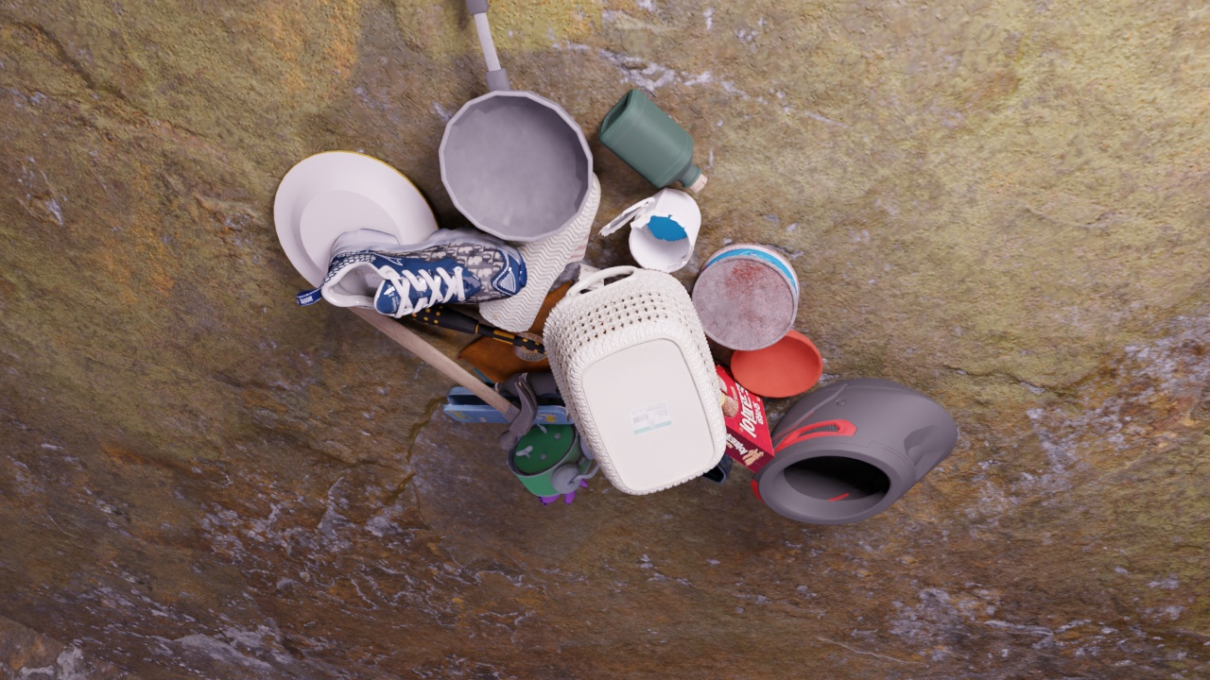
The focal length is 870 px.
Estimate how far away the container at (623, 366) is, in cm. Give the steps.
Edges: (596, 270), (681, 484)
Actual span parallel to the image plane ≈ 26.2 cm
Apparent span = sqrt((681 - 596)^2 + (484 - 270)^2) = 230 px
Distance from the camera = focal length * actual span / apparent span = 870 * 26.2 / 230 = 99.1 cm
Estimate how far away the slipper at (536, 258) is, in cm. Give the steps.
Edges: (598, 179), (490, 323)
Actual span parallel to the image plane ≈ 22.8 cm
Apparent span = sqrt((598 - 490)^2 + (323 - 179)^2) = 180 px
Distance from the camera = focal length * actual span / apparent span = 870 * 22.8 / 180 = 110.2 cm
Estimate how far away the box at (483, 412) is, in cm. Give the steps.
Edges: (443, 407), (567, 411)
Actual span parallel to the image plane ≈ 18.9 cm
Apparent span = sqrt((567 - 443)^2 + (411 - 407)^2) = 124 px
Distance from the camera = focal length * actual span / apparent span = 870 * 18.9 / 124 = 132.6 cm
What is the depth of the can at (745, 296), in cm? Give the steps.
Edges: (692, 296), (799, 296)
Actual span parallel to the image plane ≈ 13.4 cm
Apparent span = 799 - 692 = 107 px
Distance from the camera = focal length * actual span / apparent span = 870 * 13.4 / 107 = 109.0 cm
